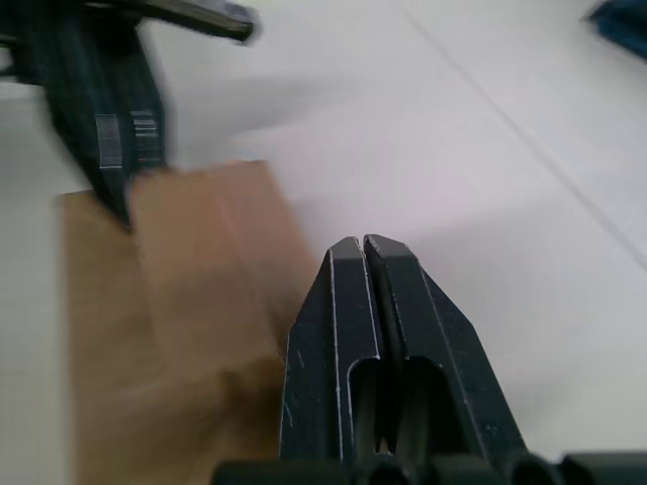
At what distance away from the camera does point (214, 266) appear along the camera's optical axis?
97 mm

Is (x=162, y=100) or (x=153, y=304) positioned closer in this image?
(x=153, y=304)

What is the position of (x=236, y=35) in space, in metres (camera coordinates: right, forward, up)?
(-0.034, 0.152, 0.079)

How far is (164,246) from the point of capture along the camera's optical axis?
10.0 centimetres

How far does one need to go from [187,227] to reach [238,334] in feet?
0.117

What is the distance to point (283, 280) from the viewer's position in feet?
0.326

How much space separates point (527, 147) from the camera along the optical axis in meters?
0.251

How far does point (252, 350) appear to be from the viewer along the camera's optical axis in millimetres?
82

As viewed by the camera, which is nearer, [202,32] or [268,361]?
[268,361]

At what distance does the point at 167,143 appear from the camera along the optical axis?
0.116 m

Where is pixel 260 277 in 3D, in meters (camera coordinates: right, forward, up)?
(-0.016, 0.098, -0.009)

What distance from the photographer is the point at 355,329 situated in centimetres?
6.3

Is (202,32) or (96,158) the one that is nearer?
(96,158)

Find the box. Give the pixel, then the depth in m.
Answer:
(173, 303), 0.088 m

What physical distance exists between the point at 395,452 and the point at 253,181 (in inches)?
3.48

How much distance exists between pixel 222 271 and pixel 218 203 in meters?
0.026

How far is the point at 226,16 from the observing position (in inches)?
5.71

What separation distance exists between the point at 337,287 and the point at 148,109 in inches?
3.29
